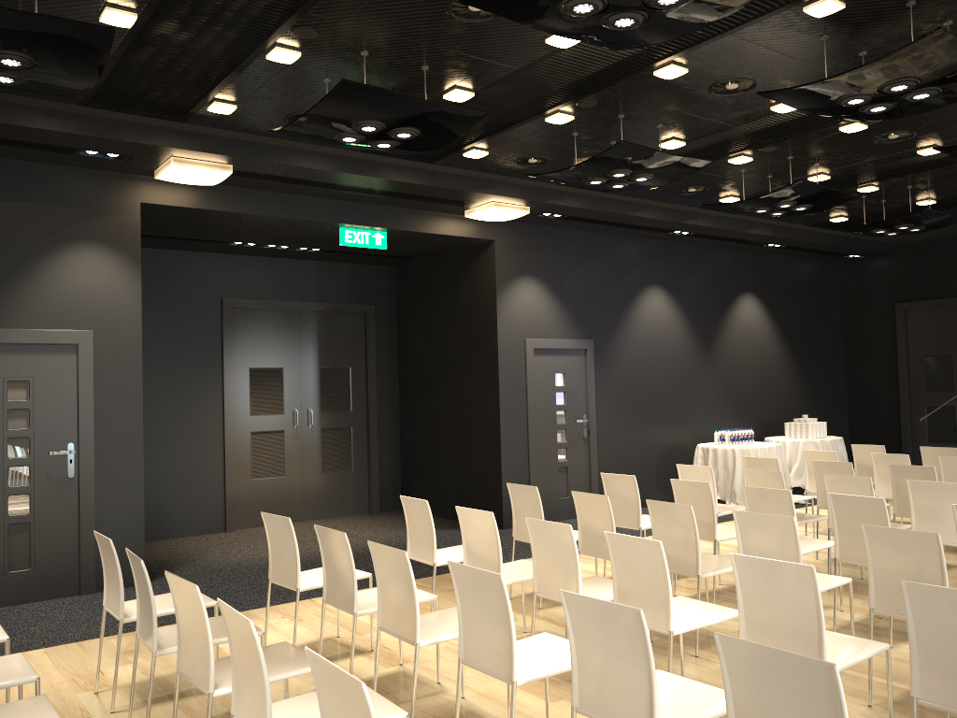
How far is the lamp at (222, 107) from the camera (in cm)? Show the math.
Edge pixels: (208, 105), (236, 108)
Real size ≈ 20.4 cm
Size in pixels = √((236 - 208)² + (108 - 105)²) = 28 px
Focal length ≈ 830 px
Distance = focal length · real size / size in pixels = 830 · 20.4 / 28 = 604.7 cm
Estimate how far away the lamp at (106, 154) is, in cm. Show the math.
Edge pixels: (77, 151), (130, 158)
Real size ≈ 42.4 cm
Size in pixels = √((130 - 77)² + (158 - 151)²) = 53 px
Distance = focal length · real size / size in pixels = 830 · 42.4 / 53 = 664.0 cm
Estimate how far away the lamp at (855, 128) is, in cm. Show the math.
Edge pixels: (838, 129), (868, 126)
Real size ≈ 24.1 cm
Size in pixels = √((868 - 838)² + (129 - 126)²) = 30 px
Distance = focal length · real size / size in pixels = 830 · 24.1 / 30 = 666.8 cm
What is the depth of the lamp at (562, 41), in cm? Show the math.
Edge pixels: (545, 38), (575, 45)
Real size ≈ 18.3 cm
Size in pixels = √((575 - 545)² + (45 - 38)²) = 31 px
Distance = focal length · real size / size in pixels = 830 · 18.3 / 31 = 490.0 cm
